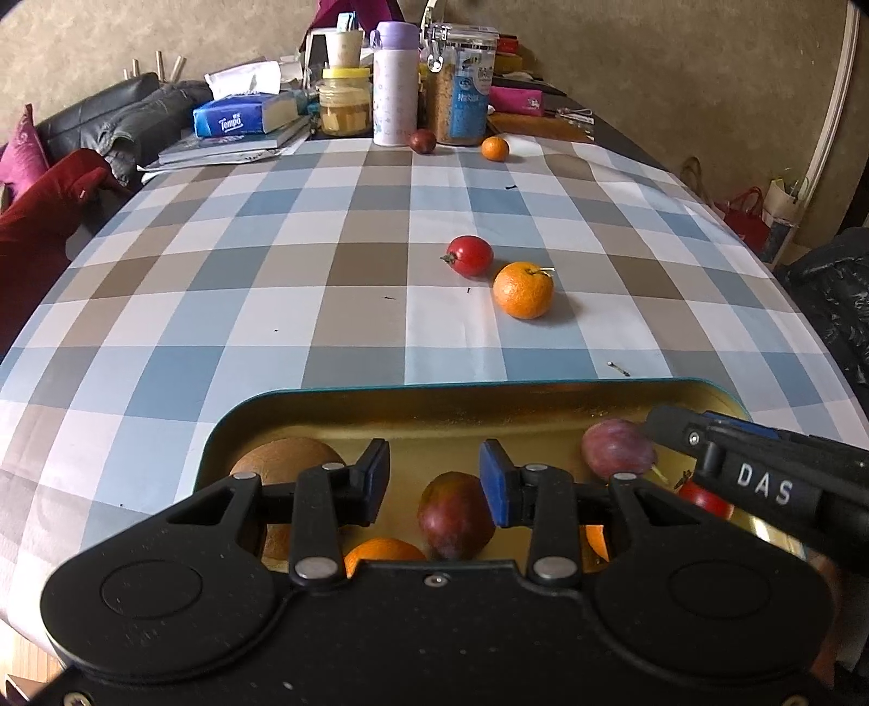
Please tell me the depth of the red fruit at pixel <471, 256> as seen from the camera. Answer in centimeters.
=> about 30.1 cm
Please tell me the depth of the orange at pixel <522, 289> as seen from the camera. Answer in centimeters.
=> about 26.5 cm
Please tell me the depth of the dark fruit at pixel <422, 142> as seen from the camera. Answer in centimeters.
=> about 49.1 cm
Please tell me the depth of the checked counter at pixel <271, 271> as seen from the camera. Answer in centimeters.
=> about 31.3 cm
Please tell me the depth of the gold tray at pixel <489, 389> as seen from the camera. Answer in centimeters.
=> about 20.4 cm
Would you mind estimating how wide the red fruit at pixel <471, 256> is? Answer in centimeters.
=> about 3.6 cm
